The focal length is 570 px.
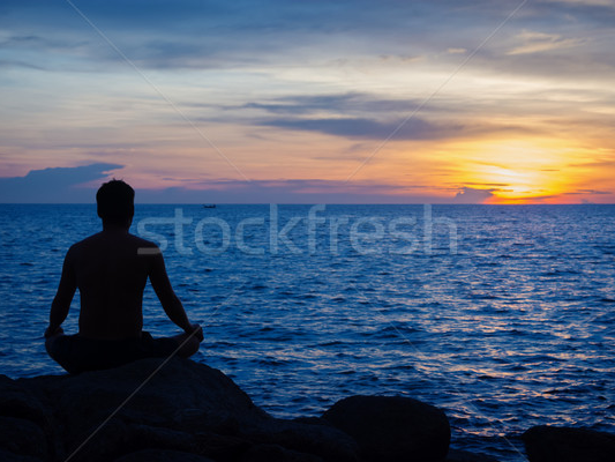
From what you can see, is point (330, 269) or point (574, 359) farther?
point (330, 269)

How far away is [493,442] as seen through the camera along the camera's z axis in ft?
32.4

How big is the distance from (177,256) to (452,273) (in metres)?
26.1

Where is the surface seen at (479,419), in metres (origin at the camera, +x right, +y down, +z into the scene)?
(3.29, 3.61, 10.92)

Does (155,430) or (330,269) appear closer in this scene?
(155,430)

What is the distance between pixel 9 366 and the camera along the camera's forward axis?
46.9 ft

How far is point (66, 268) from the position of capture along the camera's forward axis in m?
5.96

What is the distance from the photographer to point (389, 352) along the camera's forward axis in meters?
16.0

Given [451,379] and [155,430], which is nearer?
[155,430]

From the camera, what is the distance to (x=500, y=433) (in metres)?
10.3

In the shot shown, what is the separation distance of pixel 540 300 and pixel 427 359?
12.9m

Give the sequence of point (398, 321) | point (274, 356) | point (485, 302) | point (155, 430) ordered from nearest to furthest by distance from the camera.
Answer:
point (155, 430) < point (274, 356) < point (398, 321) < point (485, 302)

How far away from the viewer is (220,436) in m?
5.44

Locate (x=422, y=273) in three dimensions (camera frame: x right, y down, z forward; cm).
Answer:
(770, 282, 3803)

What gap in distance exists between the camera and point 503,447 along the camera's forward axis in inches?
382

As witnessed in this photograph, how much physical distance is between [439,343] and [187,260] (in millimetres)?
34215

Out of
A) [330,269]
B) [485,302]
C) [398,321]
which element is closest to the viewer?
[398,321]

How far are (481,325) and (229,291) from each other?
13062 millimetres

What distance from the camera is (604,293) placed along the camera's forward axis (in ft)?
91.7

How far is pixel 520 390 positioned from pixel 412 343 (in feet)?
15.7

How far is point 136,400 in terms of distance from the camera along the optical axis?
570 cm

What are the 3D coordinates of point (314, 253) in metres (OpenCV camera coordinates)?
(0.66, 2.18, 54.90)

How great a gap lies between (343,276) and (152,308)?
49.1 ft
